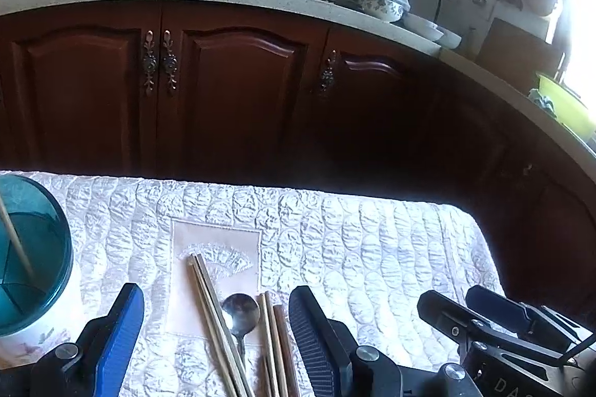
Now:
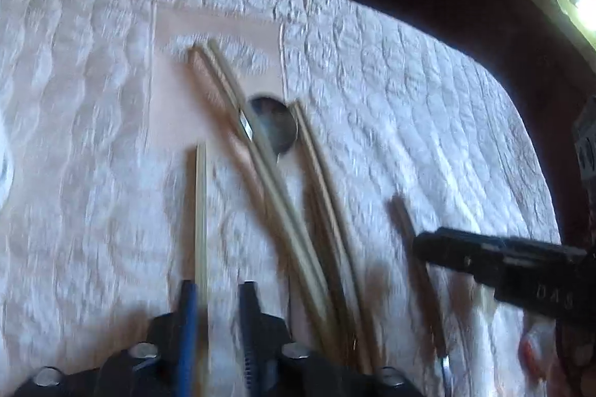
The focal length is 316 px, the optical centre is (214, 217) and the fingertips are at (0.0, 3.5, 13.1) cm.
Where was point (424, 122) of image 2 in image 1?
[375, 286]
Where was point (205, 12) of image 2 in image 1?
[207, 226]
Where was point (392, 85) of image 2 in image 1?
[348, 262]
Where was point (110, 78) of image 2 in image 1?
[145, 277]
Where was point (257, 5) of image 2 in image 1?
[242, 218]
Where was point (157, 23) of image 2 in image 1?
[174, 236]
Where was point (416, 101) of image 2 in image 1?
[371, 269]
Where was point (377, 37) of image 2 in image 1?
[338, 224]
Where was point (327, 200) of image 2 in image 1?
[272, 362]
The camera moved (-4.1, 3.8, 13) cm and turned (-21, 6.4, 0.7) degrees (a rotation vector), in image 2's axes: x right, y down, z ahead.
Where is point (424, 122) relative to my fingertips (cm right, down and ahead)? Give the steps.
In image 1: (375, 286)
Lens distortion: too large to triangulate
Depth ≈ 23.6 cm
Right of the camera ≈ 19.4 cm
Down from the camera ≈ -8.8 cm
From the fingertips = (right, down, depth) - fingertips = (19.4, -8.8, 23.6) - (0.0, 3.5, 13.1) = (19.4, -12.3, 10.5) cm
Between the fingers? no
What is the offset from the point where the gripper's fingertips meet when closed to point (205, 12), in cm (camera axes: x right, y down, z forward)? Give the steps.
In image 1: (207, 226)
Lens distortion: too large to triangulate
Depth ≈ 20.0 cm
Right of the camera ≈ -0.7 cm
Down from the camera ≈ -15.3 cm
From the fingertips = (right, down, depth) - fingertips = (-0.7, -15.3, 20.0) - (0.0, 3.5, 13.1) = (-0.7, -18.8, 6.9) cm
Between the fingers? no
